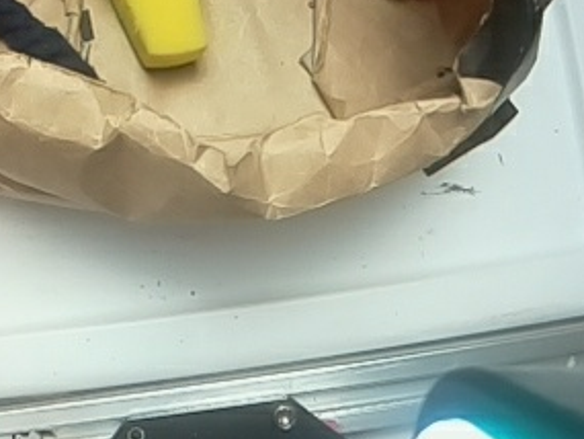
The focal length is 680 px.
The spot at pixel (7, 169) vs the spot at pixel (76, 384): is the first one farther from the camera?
no
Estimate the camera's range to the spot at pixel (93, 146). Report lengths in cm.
about 17.7 centimeters
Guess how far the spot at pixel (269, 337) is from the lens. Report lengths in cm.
about 29.2 centimeters
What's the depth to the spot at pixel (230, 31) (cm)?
about 29.5 centimeters
